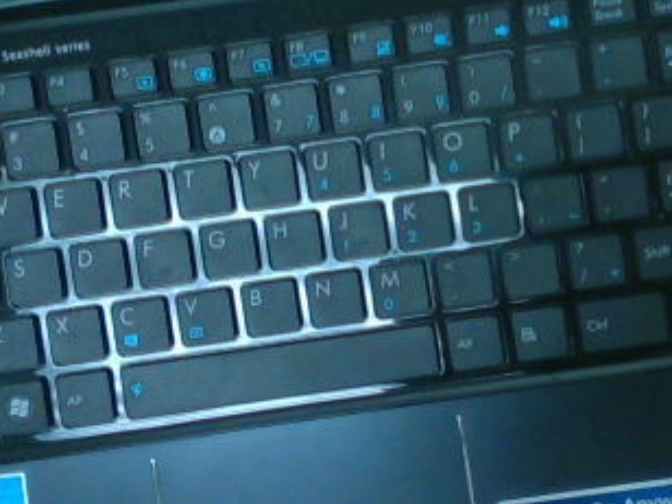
1. Quick check: how far is the point at (670, 489) from the point at (649, 411)? Report lengths in centimeters.
2.0cm.
2. Is the camera more than 78cm away from the point at (180, 411)?
No.
3. Checking: how far is the point at (649, 411) from my camera right now? Report lengths in centimeters.
32.9cm.
4. Estimate how far from the lens the point at (520, 454) is. Report lengths in centimeters.
33.4cm.
5. From the camera, how far is the point at (516, 164)? Report lengths in centimeters.
33.2cm.
6. Camera-to-point at (670, 489) range? Report lengths in centimeters.
32.9cm.
